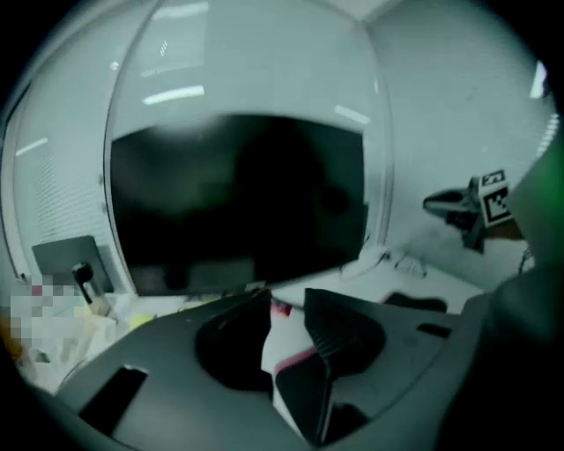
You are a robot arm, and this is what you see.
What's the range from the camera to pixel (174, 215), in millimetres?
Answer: 216 millimetres
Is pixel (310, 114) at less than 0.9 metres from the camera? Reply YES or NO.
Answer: YES
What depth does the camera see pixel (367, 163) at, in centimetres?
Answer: 56.9 centimetres
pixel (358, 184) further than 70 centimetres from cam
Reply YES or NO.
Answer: NO
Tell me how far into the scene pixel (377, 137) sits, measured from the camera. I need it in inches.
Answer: 21.8 inches
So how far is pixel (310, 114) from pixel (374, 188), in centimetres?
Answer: 49.9 centimetres
